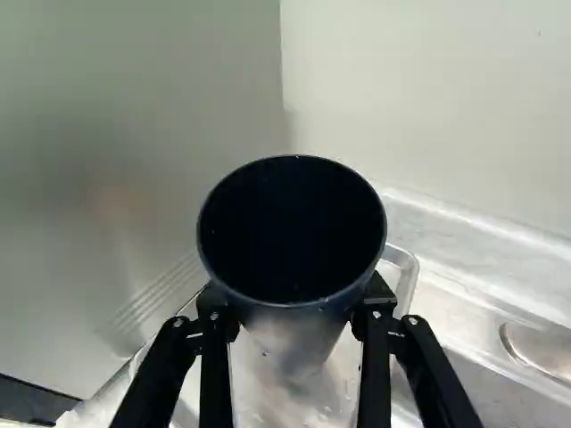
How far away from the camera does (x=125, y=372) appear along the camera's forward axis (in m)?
0.234

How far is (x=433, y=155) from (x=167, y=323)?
342 millimetres

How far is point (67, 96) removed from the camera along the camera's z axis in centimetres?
11.6

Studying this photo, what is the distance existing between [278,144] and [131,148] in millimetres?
189

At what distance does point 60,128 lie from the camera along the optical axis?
0.118 m

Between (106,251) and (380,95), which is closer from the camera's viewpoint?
(106,251)

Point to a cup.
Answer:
(295, 316)

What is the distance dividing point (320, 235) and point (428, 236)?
25.9cm

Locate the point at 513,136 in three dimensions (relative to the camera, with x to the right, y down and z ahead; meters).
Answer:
(0.248, -0.097, 0.232)

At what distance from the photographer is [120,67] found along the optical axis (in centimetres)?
13.1

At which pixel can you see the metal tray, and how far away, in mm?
(409, 267), 315 mm

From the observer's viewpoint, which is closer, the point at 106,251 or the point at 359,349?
the point at 106,251

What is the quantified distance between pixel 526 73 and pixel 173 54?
1.060 ft

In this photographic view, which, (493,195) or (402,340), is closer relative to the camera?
(402,340)

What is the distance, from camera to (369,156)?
1.091ft

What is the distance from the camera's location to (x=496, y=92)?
0.219 meters

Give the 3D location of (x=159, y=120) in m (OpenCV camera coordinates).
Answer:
(-0.102, -0.078, 0.162)

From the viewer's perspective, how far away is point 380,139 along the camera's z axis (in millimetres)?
310

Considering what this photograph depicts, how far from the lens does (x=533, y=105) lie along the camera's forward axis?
209 millimetres
